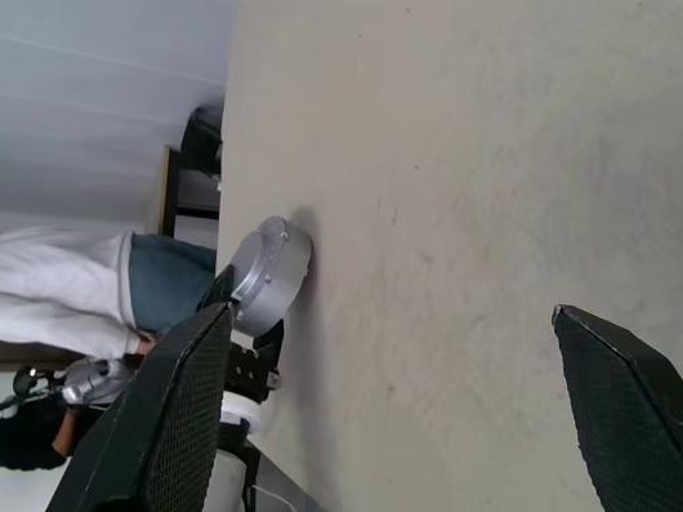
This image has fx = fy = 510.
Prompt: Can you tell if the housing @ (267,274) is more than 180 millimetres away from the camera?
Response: yes

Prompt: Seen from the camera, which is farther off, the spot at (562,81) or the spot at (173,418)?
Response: spot at (562,81)

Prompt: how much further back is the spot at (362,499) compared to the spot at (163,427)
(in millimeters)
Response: 213

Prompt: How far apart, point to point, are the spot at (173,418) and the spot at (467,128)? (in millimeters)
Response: 190

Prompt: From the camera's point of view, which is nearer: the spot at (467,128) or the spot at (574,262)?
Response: spot at (574,262)

